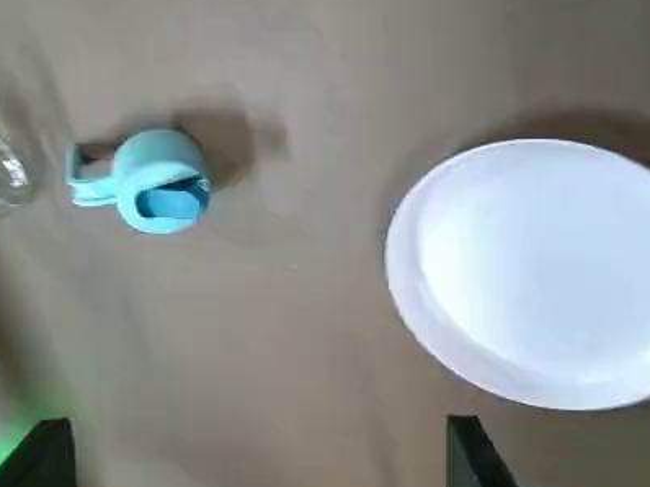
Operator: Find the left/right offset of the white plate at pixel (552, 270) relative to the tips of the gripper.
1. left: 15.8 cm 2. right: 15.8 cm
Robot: 2
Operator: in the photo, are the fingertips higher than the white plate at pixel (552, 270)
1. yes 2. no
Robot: 2
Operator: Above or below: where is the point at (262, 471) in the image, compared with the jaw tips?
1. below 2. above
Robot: 1
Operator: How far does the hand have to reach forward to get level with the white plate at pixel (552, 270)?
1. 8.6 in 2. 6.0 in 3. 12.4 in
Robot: 1
